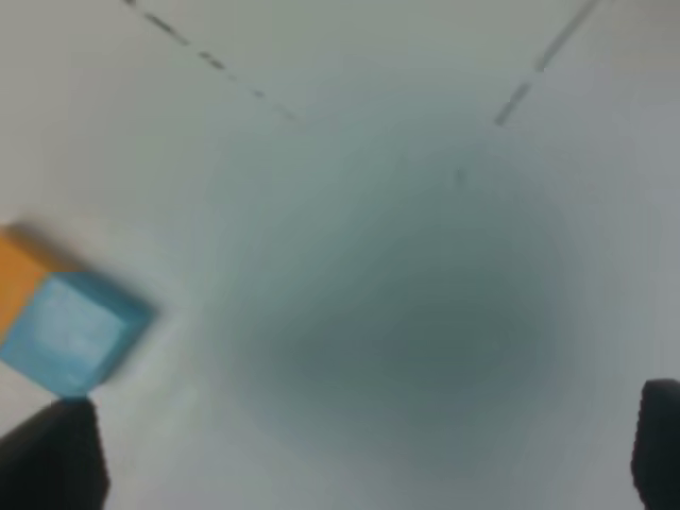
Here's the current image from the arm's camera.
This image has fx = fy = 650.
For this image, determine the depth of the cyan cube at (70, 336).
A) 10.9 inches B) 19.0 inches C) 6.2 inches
A
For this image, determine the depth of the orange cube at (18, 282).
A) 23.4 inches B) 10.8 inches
B
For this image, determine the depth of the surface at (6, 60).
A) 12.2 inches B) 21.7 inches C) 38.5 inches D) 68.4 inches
A
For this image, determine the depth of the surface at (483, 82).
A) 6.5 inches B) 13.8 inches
B
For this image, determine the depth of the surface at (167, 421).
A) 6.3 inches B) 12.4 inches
B
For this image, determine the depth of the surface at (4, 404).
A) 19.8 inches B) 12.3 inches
B
